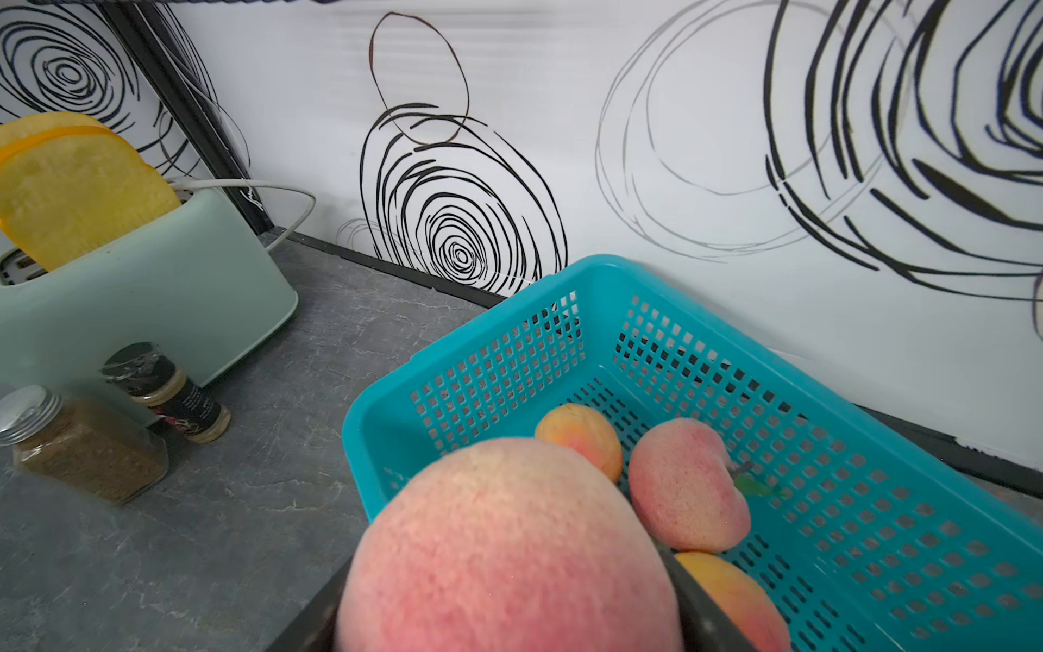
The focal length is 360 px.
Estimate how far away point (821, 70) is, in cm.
23.7
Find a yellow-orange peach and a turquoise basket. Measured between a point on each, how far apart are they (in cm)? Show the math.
Yellow-orange peach: at (573, 426), depth ≈ 26.9 cm
Turquoise basket: at (888, 558), depth ≈ 21.9 cm
Gap in the image plane ≈ 19.2 cm
Depth gap = 26.9 - 21.9 = 5.0 cm
Straight-line distance = √(gap in the image plane² + depth gap²) = √(19.2² + 5.0²) = 19.8 cm
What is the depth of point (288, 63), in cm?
44.5
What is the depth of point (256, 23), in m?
0.431
